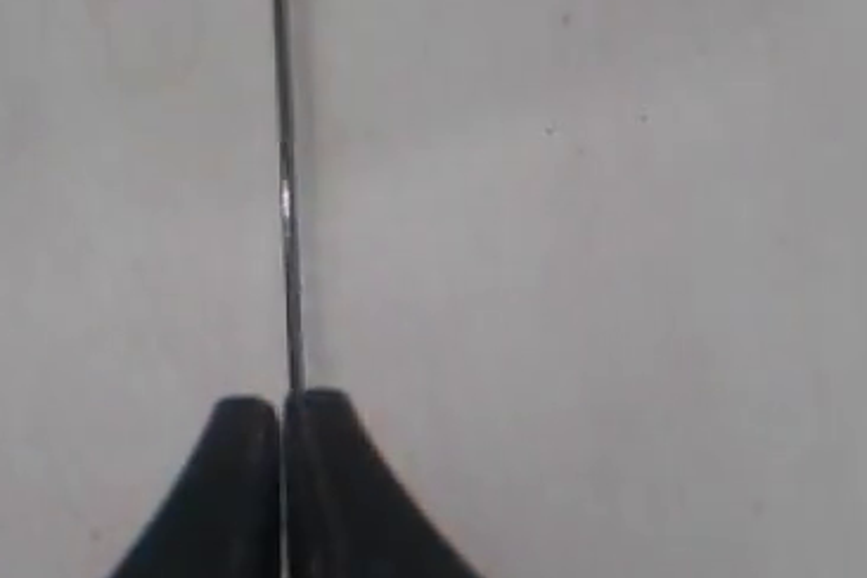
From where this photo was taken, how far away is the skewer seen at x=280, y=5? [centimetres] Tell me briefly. The skewer seen at x=280, y=5 sits about 17.8 centimeters away.
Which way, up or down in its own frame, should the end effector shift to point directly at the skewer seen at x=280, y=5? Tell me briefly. You'd move up.
